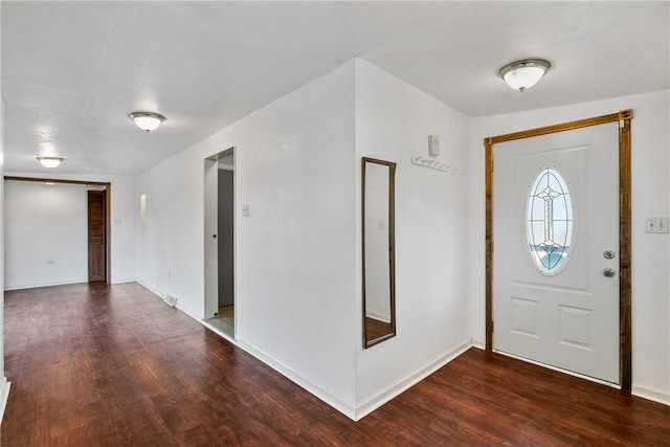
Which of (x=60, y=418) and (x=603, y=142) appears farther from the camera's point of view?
(x=603, y=142)

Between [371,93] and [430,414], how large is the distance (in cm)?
227

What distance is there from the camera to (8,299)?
5.80 meters

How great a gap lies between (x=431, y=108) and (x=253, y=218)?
6.46ft

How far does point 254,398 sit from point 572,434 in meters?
2.15

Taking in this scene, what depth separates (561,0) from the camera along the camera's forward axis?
1.59 m

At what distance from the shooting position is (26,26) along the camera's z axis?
178 centimetres

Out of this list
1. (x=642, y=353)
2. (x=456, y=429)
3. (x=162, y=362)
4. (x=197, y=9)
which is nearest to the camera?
(x=197, y=9)

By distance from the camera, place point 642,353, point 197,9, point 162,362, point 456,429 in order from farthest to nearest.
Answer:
point 162,362, point 642,353, point 456,429, point 197,9

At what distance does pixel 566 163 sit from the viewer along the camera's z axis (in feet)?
9.48

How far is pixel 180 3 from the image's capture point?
1.61 m

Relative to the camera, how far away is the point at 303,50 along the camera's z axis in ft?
6.90

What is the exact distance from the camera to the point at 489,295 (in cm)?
337

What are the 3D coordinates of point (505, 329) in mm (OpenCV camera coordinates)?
(1682, 1046, 3270)

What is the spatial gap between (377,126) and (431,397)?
2071 millimetres

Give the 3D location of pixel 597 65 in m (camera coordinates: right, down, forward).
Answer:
(1.73, -1.05, 2.19)

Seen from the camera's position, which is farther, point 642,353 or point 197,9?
point 642,353

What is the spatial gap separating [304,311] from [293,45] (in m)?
1.92

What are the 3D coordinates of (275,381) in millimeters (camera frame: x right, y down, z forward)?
(-498, 1330, 2781)

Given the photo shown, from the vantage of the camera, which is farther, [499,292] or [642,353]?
[499,292]

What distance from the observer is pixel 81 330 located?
411cm

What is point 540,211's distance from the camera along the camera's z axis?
10.00 ft

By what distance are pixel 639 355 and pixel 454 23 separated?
2.83 m
